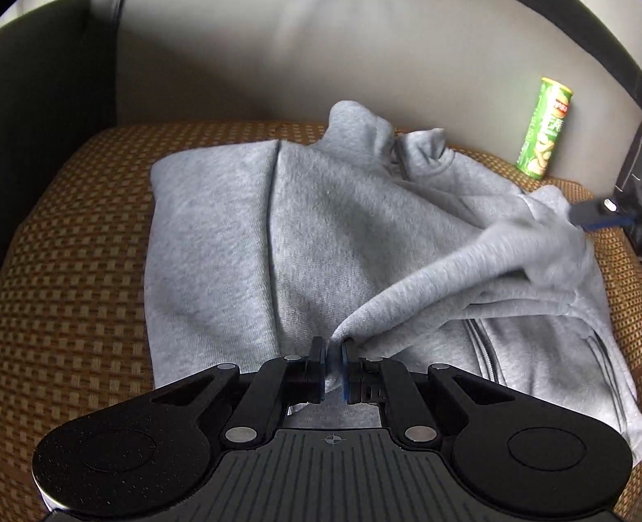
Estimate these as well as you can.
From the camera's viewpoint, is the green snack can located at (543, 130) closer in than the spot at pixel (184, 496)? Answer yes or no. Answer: No
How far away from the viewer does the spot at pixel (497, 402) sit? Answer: Somewhere near 7.1 cm.
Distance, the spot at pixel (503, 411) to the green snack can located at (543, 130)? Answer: It's about 69.1 cm.
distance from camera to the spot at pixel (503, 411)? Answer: Close to 6.0 cm.
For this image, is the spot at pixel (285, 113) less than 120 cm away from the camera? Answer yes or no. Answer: Yes
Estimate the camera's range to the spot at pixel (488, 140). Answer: Close to 56.3 cm.
